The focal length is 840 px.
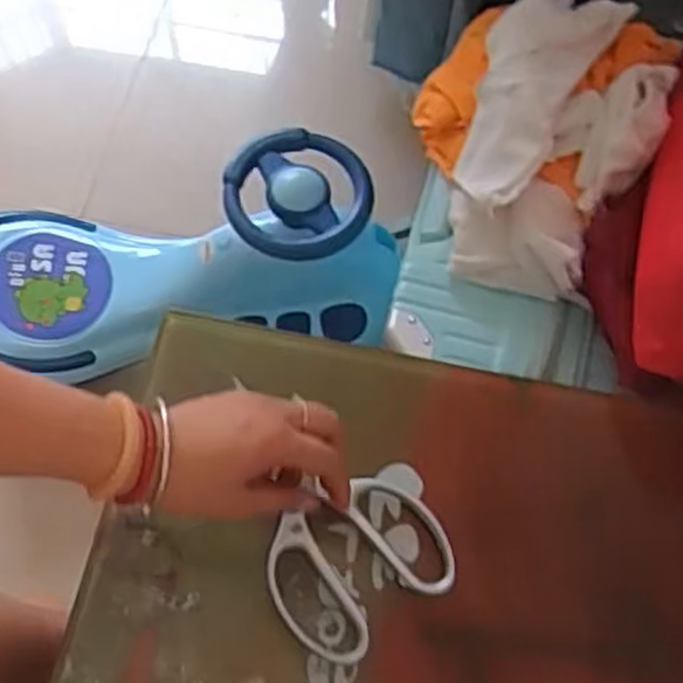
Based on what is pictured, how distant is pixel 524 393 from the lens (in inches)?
23.75

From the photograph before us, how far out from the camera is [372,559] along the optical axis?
1.805ft

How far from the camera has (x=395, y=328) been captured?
685mm

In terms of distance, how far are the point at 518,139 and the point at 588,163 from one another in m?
0.067

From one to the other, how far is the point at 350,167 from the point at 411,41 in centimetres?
19.8

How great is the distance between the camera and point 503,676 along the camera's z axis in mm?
519

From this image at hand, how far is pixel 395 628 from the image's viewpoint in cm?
53.0

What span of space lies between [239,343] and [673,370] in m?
0.304

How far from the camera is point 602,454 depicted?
1.960 feet

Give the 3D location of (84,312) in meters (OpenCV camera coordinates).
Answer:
(-0.362, -0.040, 1.173)

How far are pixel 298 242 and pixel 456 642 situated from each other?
0.628 meters

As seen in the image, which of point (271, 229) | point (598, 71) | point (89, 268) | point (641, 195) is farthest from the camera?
point (89, 268)

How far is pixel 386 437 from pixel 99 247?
30.75 inches

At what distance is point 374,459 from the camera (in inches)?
23.30

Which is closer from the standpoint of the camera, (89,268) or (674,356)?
(674,356)

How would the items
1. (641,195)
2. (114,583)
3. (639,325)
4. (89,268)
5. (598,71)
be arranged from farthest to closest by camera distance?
(89,268)
(598,71)
(641,195)
(639,325)
(114,583)

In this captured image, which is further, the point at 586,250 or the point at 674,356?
the point at 586,250

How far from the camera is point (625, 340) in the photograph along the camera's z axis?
626 mm

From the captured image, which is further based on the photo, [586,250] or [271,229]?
[271,229]

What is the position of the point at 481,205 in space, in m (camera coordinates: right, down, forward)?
(0.107, -0.104, 0.659)

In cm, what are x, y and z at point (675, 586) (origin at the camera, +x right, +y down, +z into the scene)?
(21.9, 16.2, 55.3)

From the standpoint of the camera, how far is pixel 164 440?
45.3cm

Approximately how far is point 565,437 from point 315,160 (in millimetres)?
617
